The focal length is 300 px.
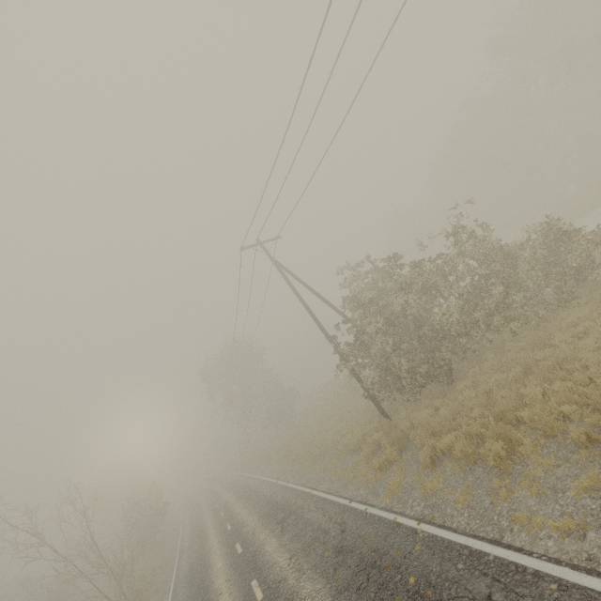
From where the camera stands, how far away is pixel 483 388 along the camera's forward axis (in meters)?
10.5

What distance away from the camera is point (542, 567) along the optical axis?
4422 millimetres

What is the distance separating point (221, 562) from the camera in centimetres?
1357

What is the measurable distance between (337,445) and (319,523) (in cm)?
774

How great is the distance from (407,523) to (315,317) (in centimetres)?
1032

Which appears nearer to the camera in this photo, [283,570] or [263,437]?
[283,570]

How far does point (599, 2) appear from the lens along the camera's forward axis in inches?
931

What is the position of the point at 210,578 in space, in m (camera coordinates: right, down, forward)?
(-3.79, 11.78, 12.71)

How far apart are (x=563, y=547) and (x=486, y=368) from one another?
7.75m

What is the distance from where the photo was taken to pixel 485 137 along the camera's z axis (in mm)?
33312

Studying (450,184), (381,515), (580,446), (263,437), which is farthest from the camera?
(263,437)

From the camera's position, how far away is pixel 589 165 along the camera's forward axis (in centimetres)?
3331

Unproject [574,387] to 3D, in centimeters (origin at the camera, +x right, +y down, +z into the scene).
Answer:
(688, 218, 755)

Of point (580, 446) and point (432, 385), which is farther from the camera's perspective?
point (432, 385)

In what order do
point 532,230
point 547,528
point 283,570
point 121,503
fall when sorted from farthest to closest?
1. point 121,503
2. point 532,230
3. point 283,570
4. point 547,528

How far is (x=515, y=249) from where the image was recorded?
44.1 ft

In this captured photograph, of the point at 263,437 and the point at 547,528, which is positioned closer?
the point at 547,528

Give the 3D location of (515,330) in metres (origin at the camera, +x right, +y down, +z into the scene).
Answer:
(7.69, 1.06, 10.77)
